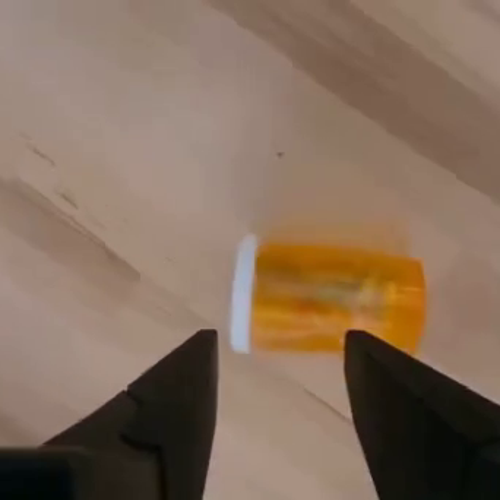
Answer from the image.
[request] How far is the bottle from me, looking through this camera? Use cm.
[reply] Around 16.2 cm.
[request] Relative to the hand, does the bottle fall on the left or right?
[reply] Hmm, right.
